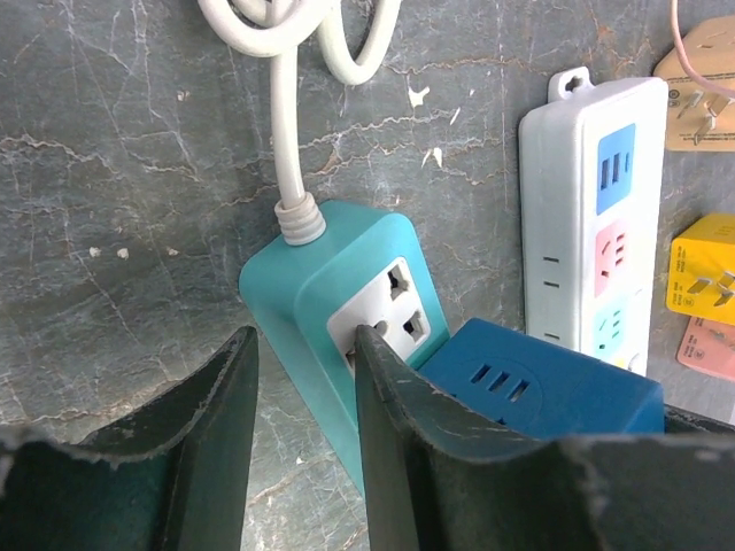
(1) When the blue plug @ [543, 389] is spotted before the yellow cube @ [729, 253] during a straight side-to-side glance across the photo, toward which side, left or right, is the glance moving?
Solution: Right
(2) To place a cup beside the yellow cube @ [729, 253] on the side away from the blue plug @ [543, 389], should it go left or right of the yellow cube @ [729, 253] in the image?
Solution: Right
